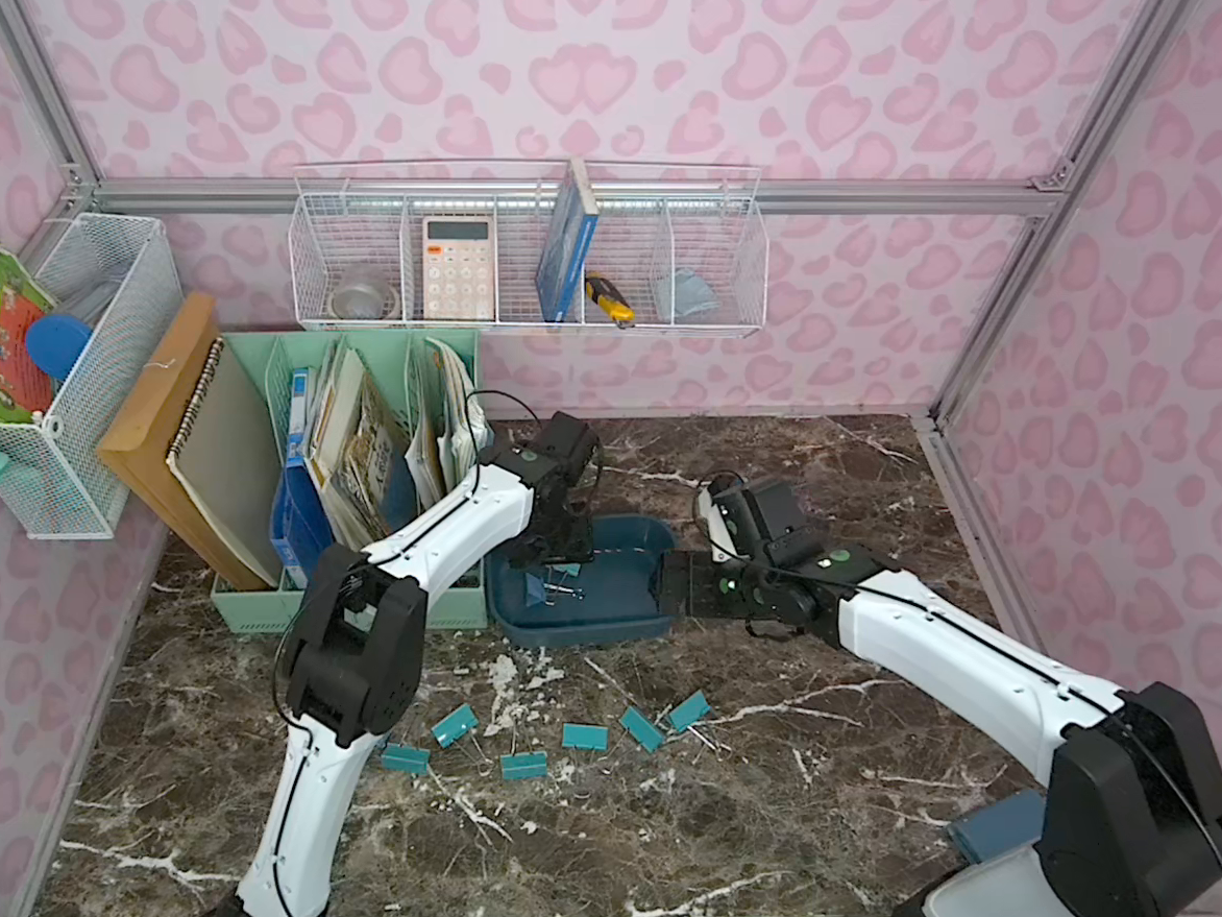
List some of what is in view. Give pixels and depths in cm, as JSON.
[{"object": "clear tape roll", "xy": [356, 299], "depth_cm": 97.8}, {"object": "blue book in basket", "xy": [563, 264], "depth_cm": 90.6}, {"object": "yellow black small tool", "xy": [605, 294], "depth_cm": 96.4}, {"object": "white orange calculator", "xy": [460, 281], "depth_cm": 95.8}, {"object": "grey spiral notebook", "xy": [228, 425], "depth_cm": 87.4}, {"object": "blue round disc", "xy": [54, 341], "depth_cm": 76.9}]
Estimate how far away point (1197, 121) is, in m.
0.806
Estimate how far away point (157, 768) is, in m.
0.888
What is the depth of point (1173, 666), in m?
0.846
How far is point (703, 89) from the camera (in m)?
0.902
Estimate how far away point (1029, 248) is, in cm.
102.2
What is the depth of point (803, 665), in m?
0.962
